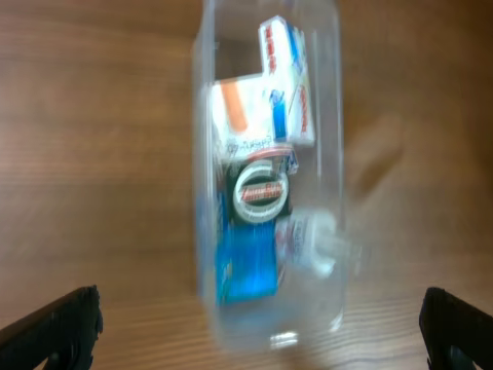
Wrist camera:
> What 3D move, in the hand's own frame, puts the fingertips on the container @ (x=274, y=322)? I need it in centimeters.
1.6 centimetres right, 24.7 centimetres down and 21.3 centimetres forward, gripper frame.
